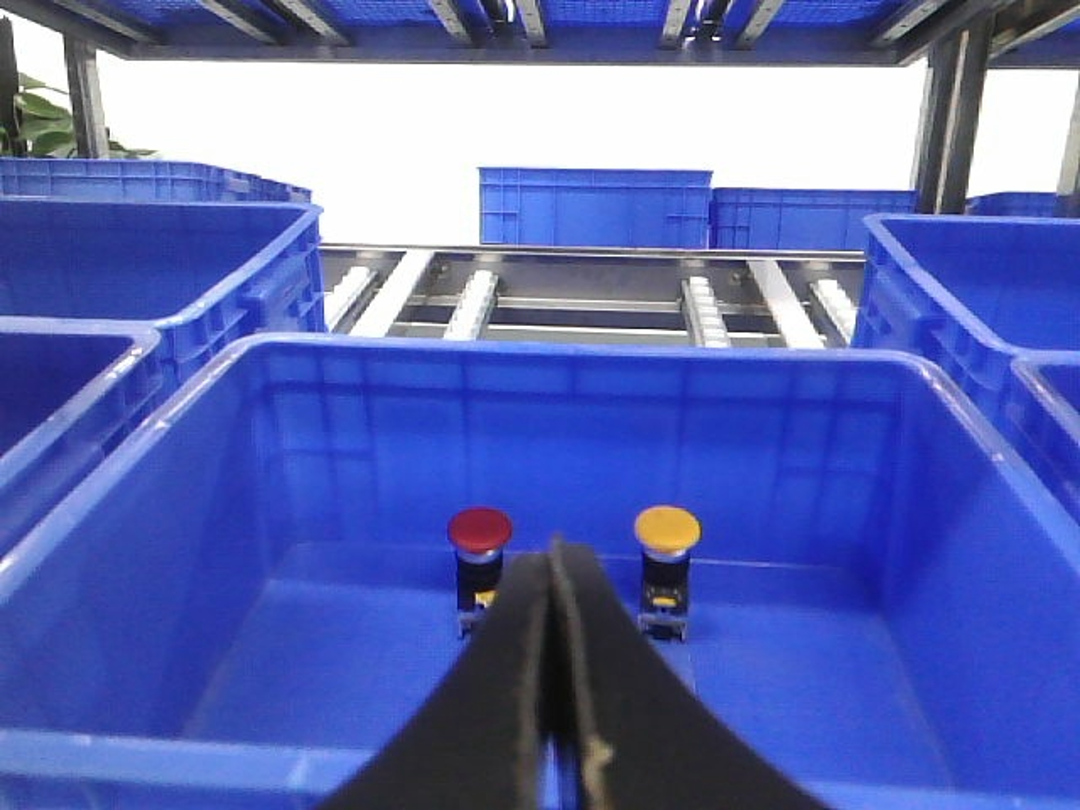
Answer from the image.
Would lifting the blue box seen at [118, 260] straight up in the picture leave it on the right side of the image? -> No.
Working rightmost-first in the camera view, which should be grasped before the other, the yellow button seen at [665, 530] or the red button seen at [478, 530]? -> The yellow button.
